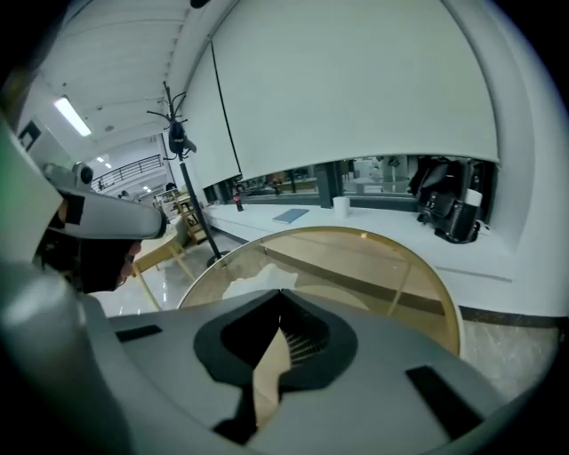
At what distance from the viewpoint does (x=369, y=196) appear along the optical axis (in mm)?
738

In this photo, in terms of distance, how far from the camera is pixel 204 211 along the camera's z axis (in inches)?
83.73

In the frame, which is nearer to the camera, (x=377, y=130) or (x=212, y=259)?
(x=377, y=130)

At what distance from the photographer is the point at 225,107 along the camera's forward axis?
99.2 centimetres

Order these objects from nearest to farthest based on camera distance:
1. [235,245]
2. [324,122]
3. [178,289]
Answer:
[324,122]
[178,289]
[235,245]

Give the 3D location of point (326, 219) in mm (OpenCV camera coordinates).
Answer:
(241, -33, 714)

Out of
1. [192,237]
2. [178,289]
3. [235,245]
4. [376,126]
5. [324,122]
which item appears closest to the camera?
[376,126]

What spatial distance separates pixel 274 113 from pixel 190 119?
6.375 ft

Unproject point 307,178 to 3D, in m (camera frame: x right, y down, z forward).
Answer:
(0.382, -0.729, 2.008)

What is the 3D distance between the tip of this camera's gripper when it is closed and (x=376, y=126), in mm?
717

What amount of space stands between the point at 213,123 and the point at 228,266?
1638 millimetres

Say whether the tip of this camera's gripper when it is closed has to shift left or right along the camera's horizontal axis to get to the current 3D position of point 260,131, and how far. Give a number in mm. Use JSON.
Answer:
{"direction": "left", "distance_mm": 160}

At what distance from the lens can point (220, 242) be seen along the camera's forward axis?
1.743 m

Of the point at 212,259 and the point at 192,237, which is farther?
the point at 192,237

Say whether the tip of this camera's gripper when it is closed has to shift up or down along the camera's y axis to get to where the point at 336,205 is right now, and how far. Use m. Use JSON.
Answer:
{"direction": "up", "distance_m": 0.155}

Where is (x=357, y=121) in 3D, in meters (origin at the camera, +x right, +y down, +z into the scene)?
(0.344, -0.474, 0.476)

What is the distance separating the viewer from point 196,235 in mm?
1840

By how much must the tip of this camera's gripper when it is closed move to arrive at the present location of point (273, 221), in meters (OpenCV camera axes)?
(-0.053, -0.075, 0.771)

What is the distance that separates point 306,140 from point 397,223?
64.1 centimetres

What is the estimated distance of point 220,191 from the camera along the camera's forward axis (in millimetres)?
1989

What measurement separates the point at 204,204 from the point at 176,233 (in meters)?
1.896

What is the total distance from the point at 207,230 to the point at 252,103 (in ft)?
3.793

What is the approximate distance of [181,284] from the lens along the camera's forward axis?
3.448ft

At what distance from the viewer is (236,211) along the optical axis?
4.768 feet

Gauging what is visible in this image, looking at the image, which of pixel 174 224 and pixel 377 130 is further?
pixel 174 224

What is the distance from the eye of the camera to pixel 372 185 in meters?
0.872

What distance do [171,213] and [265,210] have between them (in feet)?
11.761
